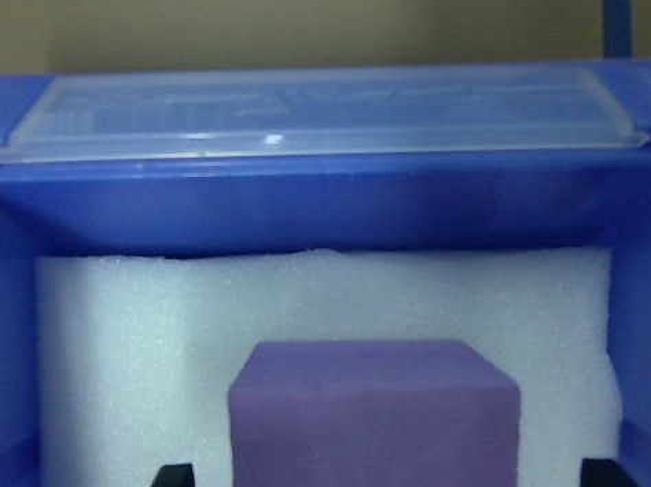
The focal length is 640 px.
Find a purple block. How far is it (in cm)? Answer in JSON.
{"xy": [377, 447], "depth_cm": 12.6}
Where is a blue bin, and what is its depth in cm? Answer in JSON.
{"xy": [621, 155], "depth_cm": 15.1}
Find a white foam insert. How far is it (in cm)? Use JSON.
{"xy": [147, 340], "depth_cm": 18.7}
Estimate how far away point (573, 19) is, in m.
0.216
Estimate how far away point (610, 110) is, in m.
0.157
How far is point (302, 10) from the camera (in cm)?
21.7
